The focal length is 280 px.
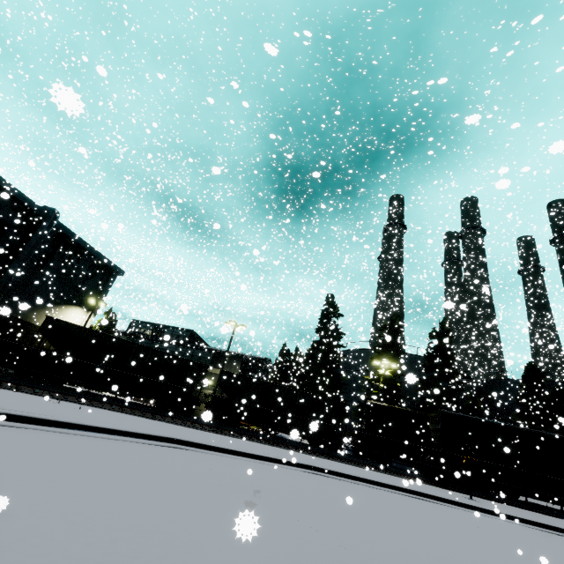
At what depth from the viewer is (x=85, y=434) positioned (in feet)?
27.7

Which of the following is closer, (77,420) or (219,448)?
(77,420)

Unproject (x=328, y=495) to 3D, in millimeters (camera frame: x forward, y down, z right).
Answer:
(8836, 6696, 1450)

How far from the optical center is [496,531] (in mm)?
9953

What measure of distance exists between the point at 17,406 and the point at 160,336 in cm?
3379

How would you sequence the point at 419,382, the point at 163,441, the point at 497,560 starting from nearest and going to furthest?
the point at 497,560, the point at 163,441, the point at 419,382

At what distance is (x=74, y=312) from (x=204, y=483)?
1489 inches

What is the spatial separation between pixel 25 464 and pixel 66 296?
120 ft

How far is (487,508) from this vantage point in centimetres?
1325

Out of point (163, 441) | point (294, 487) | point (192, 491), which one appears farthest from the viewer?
point (163, 441)

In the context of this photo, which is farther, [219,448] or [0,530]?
[219,448]

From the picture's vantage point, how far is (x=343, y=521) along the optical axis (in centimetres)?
648

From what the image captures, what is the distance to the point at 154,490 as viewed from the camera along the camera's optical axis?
535 cm

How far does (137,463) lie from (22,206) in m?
34.2

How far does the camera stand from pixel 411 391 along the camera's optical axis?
35.5m

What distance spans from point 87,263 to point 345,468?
37738 millimetres

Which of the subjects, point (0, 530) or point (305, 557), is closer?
point (0, 530)

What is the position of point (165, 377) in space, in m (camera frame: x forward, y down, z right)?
(22.50, 7.63, -9.32)

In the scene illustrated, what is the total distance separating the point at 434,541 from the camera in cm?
675

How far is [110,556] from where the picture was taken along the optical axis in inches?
117

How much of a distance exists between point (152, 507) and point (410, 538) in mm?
5906

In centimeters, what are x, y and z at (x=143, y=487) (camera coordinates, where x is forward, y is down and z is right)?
(534, 390, -263)

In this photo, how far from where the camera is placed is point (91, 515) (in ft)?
12.3
